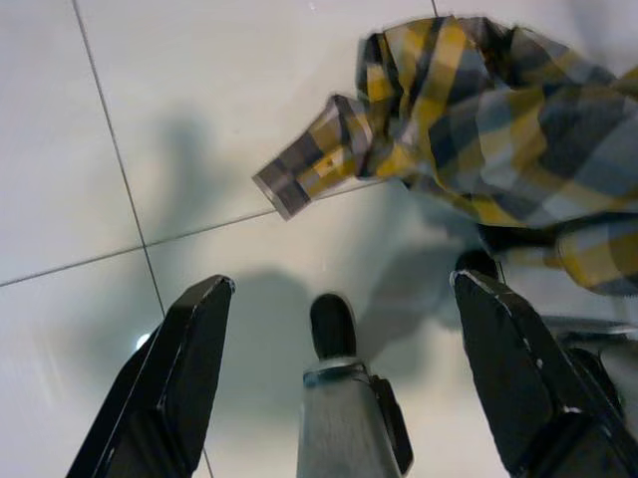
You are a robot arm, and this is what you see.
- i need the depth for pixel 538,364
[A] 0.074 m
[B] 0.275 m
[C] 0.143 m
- A
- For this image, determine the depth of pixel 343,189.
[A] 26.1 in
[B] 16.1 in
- A
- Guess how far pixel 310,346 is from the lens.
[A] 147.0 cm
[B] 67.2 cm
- B
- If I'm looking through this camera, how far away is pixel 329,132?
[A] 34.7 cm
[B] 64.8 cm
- B
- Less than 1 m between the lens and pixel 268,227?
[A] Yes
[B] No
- A
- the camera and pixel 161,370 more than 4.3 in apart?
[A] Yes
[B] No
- B
